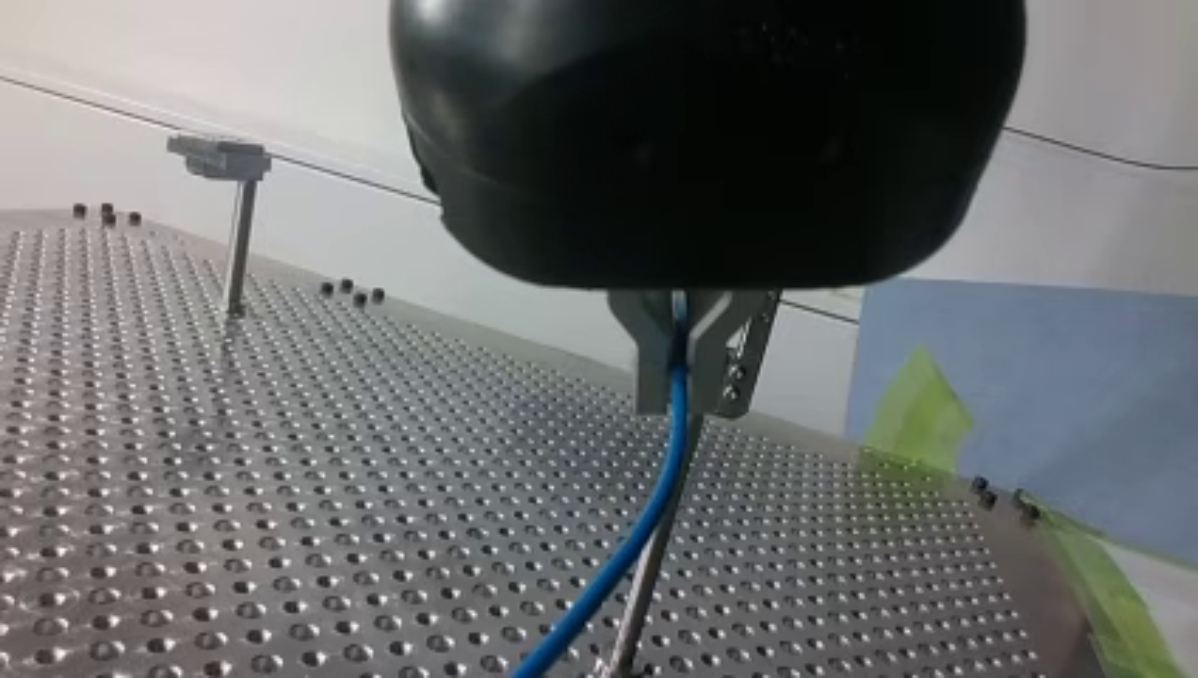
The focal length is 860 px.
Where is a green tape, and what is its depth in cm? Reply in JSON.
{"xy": [922, 425], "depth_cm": 67.3}
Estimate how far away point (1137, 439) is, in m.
0.836
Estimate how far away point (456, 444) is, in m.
0.465
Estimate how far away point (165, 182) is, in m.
1.293
